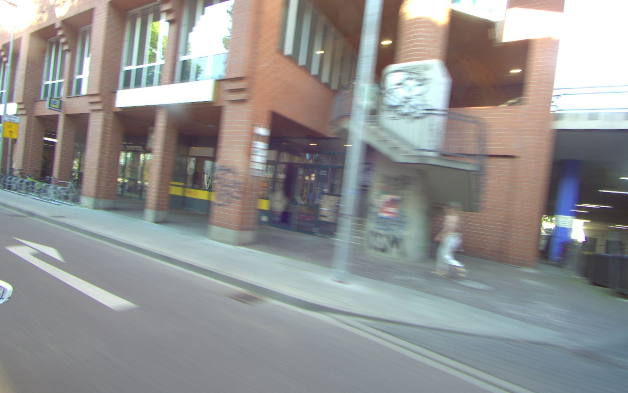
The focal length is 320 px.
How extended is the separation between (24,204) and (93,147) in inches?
119

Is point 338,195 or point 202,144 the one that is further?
point 202,144

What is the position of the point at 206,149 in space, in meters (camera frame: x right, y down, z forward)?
(-5.15, -2.54, 15.30)

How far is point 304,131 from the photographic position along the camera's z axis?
36.3ft

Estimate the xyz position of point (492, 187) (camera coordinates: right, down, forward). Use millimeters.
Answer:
(6157, -598, 11231)

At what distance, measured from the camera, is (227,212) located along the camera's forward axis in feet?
27.9

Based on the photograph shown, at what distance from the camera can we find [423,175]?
8.59 m

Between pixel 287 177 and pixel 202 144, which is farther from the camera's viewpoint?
pixel 287 177

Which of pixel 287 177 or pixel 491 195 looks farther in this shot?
pixel 287 177

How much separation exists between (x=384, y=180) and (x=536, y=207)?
552 centimetres

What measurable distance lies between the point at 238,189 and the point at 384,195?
3997 millimetres

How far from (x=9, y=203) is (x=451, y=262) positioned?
14.7 meters

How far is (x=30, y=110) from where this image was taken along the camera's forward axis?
16093 millimetres

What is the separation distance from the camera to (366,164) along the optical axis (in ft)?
38.1

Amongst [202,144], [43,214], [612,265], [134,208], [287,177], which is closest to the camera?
[43,214]

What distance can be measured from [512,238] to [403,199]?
15.7 feet

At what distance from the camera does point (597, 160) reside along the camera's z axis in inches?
488

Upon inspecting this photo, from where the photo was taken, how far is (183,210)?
15.3 meters

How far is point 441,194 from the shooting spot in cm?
876

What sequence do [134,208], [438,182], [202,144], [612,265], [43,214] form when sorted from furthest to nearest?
[202,144]
[134,208]
[612,265]
[43,214]
[438,182]

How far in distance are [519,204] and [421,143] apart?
15.5ft

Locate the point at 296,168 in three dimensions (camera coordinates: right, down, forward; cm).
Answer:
(-84, -157, 1422)

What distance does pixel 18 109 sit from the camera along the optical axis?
1605 cm
